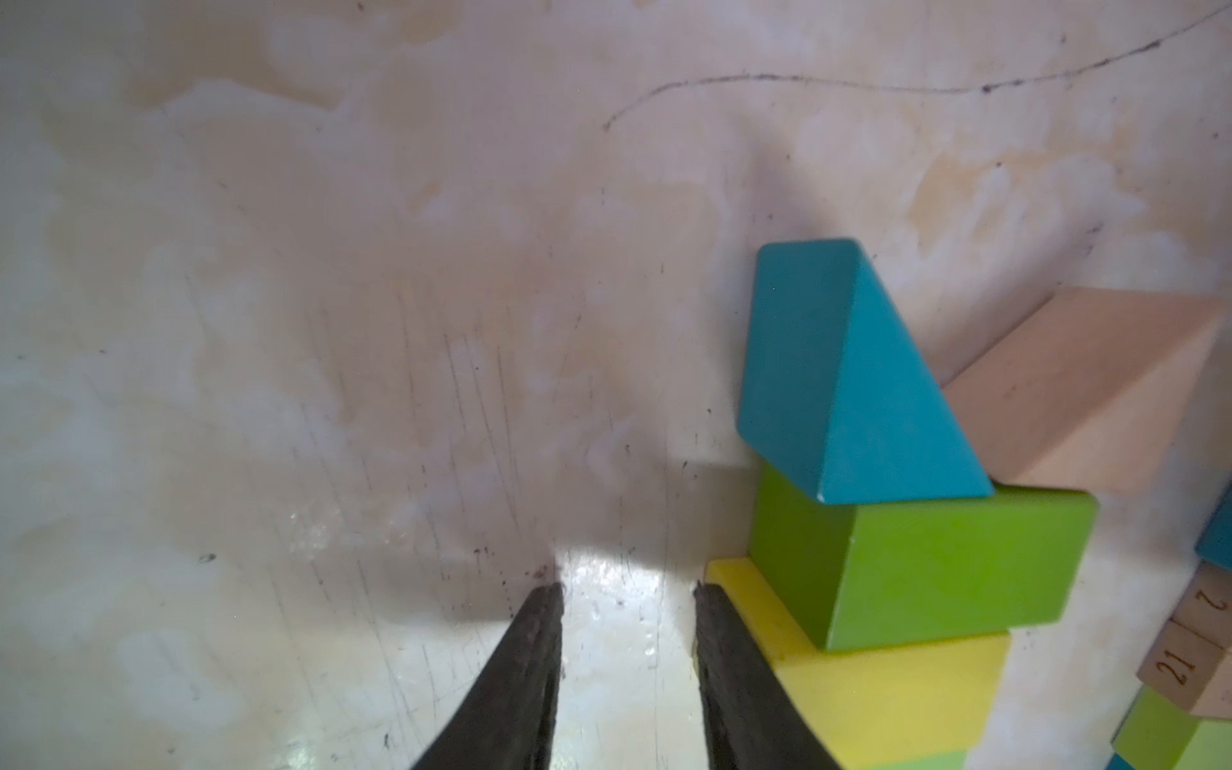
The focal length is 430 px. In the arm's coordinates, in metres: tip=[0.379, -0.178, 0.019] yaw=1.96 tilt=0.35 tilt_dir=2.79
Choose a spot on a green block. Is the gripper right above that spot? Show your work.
Green block: pixel (921, 570)
Where the gripper would land: (612, 588)
Gap right in the picture ≈ 0.054 m
Gap up in the picture ≈ 0.017 m
Picture right, in the arm's axes = (cos(yaw), sin(yaw)) = (cos(1.96), sin(1.96)) = (-0.379, 0.925)
Picture up, in the arm's axes = (-sin(yaw), cos(yaw)) = (-0.925, -0.379)
Move = gap right × picture right + gap up × picture up = 0.054 × (-0.379, 0.925) + 0.017 × (-0.925, -0.379) = (-0.036, 0.044) m
New position = tip + move = (0.379, -0.178) + (-0.036, 0.044) = (0.343, -0.134) m
Length of the move = √((-0.036)² + 0.044²) = 0.057 m
Lined up (within 0.02 m)? 0.057 ≥ 0.02, so no
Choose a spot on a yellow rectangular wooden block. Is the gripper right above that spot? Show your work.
Yellow rectangular wooden block: pixel (892, 704)
Where the gripper would land: (612, 588)
Gap right in the picture ≈ 0.053 m
Gap up in the picture ≈ -0.013 m
Picture right, in the arm's axes = (cos(yaw), sin(yaw)) = (cos(1.96), sin(1.96)) = (-0.379, 0.925)
Picture up, in the arm's axes = (-sin(yaw), cos(yaw)) = (-0.925, -0.379)
Move = gap right × picture right + gap up × picture up = 0.053 × (-0.379, 0.925) + (-0.013) × (-0.925, -0.379) = (-0.008, 0.054) m
New position = tip + move = (0.379, -0.178) + (-0.008, 0.054) = (0.371, -0.124) m
Length of the move = √((-0.008)² + 0.054²) = 0.055 m
Lined up (within 0.02 m)? 0.055 ≥ 0.02, so no
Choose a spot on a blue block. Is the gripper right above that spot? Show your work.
Blue block: pixel (849, 421)
Where the gripper would land: (612, 588)
Gap right in the picture ≈ 0.034 m
Gap up in the picture ≈ 0.046 m
Picture right, in the arm's axes = (cos(yaw), sin(yaw)) = (cos(1.96), sin(1.96)) = (-0.379, 0.925)
Picture up, in the arm's axes = (-sin(yaw), cos(yaw)) = (-0.925, -0.379)
Move = gap right × picture right + gap up × picture up = 0.034 × (-0.379, 0.925) + 0.046 × (-0.925, -0.379) = (-0.055, 0.014) m
New position = tip + move = (0.379, -0.178) + (-0.055, 0.014) = (0.324, -0.164) m
Length of the move = √((-0.055)² + 0.014²) = 0.057 m
Lined up (within 0.02 m)? 0.057 ≥ 0.02, so no
